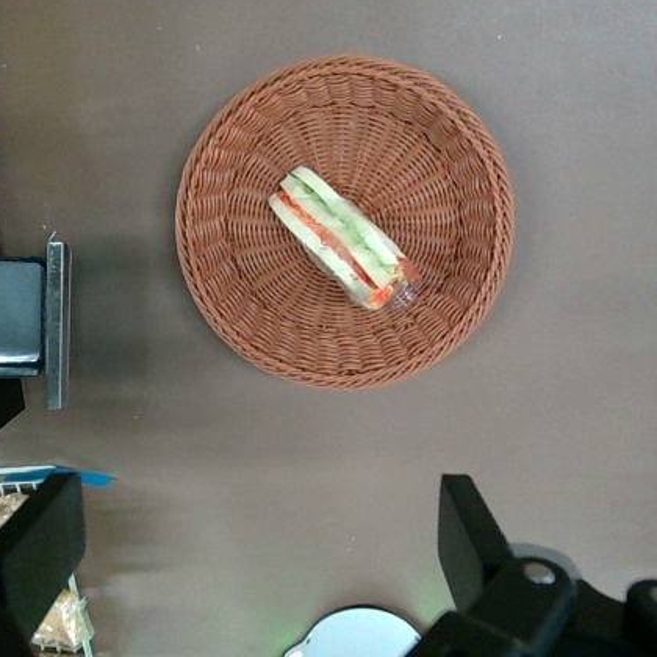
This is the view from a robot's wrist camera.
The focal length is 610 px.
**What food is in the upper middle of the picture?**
A wrapped sandwich

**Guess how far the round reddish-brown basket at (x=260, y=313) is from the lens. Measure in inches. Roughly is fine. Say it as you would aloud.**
twenty-three inches

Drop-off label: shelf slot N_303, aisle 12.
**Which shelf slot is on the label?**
Slot N_303

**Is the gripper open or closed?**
The gripper is open.

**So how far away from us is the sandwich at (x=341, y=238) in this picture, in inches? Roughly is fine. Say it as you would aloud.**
nineteen inches

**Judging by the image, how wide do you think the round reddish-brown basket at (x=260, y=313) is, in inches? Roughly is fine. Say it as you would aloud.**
eleven inches

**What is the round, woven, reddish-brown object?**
It is a wicker basket.

